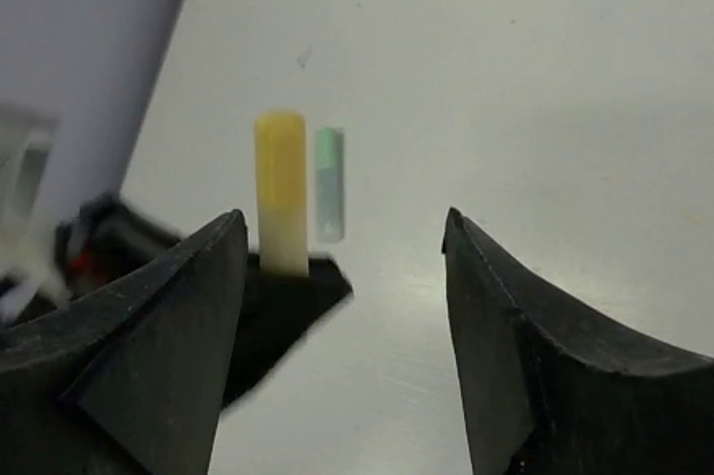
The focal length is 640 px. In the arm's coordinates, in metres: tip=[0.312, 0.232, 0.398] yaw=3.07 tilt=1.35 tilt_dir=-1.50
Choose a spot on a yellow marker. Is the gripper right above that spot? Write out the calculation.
Yellow marker: pixel (281, 128)
Going straight down, the gripper lands at: (648, 377)
Gap right in the picture: about -0.087 m
Gap up in the picture: about 0.085 m
Picture right, in the arm's axes = (cos(yaw), sin(yaw)) = (cos(3.07), sin(3.07)) = (-0.997, 0.072)
Picture up, in the arm's axes = (-sin(yaw), cos(yaw)) = (-0.072, -0.997)
Move = gap right * picture right + gap up * picture up = -0.087 * (-0.997, 0.072) + 0.085 * (-0.072, -0.997) = (0.081, -0.091) m
Goal = tip + move = (0.312, 0.232) + (0.081, -0.091) = (0.393, 0.141) m
Length of the move = sqrt(0.081^2 + (-0.091)^2) = 0.122 m
Lined up (within 0.02 m)? 0.122 >= 0.02, so no
